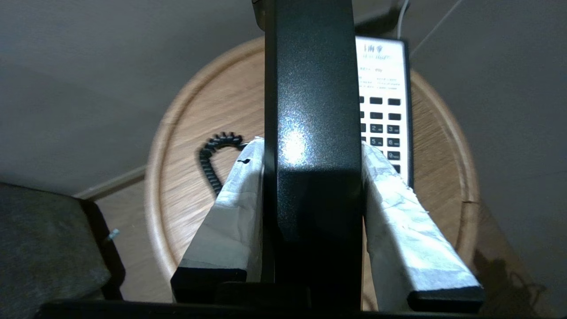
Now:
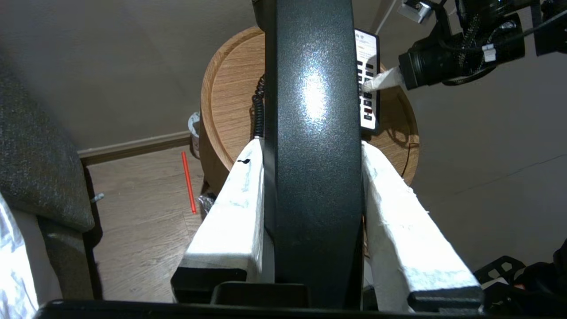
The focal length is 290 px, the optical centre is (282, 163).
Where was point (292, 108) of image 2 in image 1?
moved
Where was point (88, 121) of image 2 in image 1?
[72, 173]
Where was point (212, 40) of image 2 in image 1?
[175, 67]
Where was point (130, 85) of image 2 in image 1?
[98, 134]
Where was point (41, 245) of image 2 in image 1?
out of view
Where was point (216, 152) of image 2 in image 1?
hidden
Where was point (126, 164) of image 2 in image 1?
[134, 191]
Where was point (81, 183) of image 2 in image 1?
[84, 240]
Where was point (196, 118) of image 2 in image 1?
hidden
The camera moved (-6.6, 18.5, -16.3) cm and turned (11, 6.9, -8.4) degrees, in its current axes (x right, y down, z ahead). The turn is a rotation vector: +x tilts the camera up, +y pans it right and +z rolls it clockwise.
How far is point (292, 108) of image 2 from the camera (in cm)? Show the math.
Match in image 1: it moved, so can't triangulate
Estimated depth ≈ 9.8 cm
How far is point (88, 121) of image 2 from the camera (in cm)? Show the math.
Match in image 1: (72, 173)
Lens distortion: small
With the camera's turn undone = (72, 173) rotated by (-11, -6.9, 8.4) degrees = (6, 196)
Shift in x = 6 - 88 = -82 px
Pixels from centre = 6 - 282 = -276 px
Depth = (focal length · move right - pixels from centre · move ahead) / shift = (290 · (-6.6) - (-276) · (-16.3)) / (-82) = (-1914 - 4498.8) / (-82) = -6412.8 / (-82) = 78.2 cm
